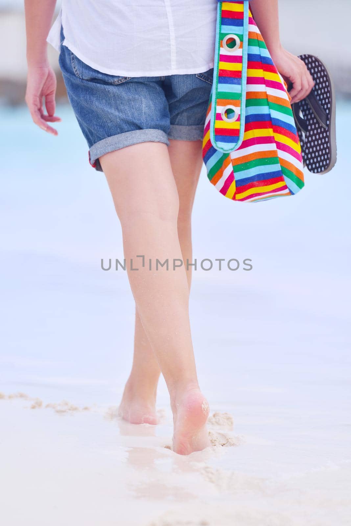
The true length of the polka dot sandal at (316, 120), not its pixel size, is 0.29 metres.
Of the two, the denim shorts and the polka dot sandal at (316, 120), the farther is the polka dot sandal.
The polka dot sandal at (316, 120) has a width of 0.10 metres.
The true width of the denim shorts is 0.29 metres.
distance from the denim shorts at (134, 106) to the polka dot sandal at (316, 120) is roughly 0.56 metres
